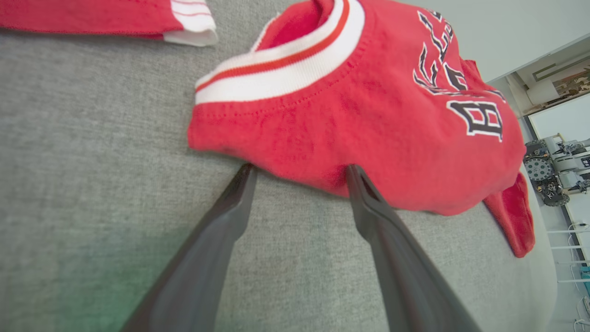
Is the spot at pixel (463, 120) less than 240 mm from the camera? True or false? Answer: true
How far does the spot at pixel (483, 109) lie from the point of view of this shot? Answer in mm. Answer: 148 mm
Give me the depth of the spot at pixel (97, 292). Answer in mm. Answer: 66 mm
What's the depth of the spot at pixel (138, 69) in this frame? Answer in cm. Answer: 9.0 cm
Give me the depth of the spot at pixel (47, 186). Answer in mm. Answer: 66 mm
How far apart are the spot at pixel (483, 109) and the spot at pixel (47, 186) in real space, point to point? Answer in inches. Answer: 8.8 in
